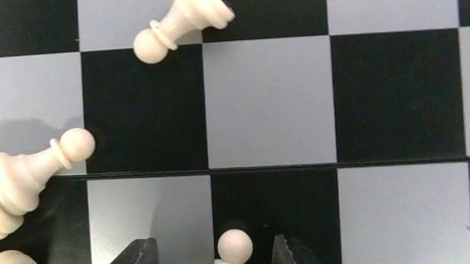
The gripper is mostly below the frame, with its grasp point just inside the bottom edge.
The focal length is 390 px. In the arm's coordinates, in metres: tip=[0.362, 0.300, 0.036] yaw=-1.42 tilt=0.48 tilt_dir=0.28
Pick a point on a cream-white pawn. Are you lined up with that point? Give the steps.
Cream-white pawn: at (200, 9)
Going straight down, the gripper lands at: (214, 262)
Gap right in the image ≈ -0.003 m
Gap up in the image ≈ 0.059 m
Image right, in the arm's axes = (cos(yaw), sin(yaw)) = (cos(-1.42), sin(-1.42)) = (0.150, -0.989)
Image up, in the arm's axes = (-sin(yaw), cos(yaw)) = (0.989, 0.150)
Move = gap right × image right + gap up × image up = -0.003 × (0.150, -0.989) + 0.059 × (0.989, 0.150) = (0.058, 0.012) m
Target = tip + move = (0.362, 0.300) + (0.058, 0.012) = (0.420, 0.312) m
Distance to move = √(0.058² + 0.012²) = 0.059 m
Lined up (within 0.02 m)? 0.059 ≥ 0.02, so no
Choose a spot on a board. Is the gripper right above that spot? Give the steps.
Board: at (354, 118)
Going straight down, the gripper lands at: (214, 262)
Gap right in the image ≈ 0.035 m
Gap up in the image ≈ 0.035 m
Image right, in the arm's axes = (cos(yaw), sin(yaw)) = (cos(-1.42), sin(-1.42)) = (0.150, -0.989)
Image up, in the arm's axes = (-sin(yaw), cos(yaw)) = (0.989, 0.150)
Move = gap right × image right + gap up × image up = 0.035 × (0.150, -0.989) + 0.035 × (0.989, 0.150) = (0.040, -0.029) m
Target = tip + move = (0.362, 0.300) + (0.040, -0.029) = (0.402, 0.271) m
Distance to move = √(0.040² + (-0.029)²) = 0.049 m
Lined up (within 0.02 m)? 0.049 ≥ 0.02, so no
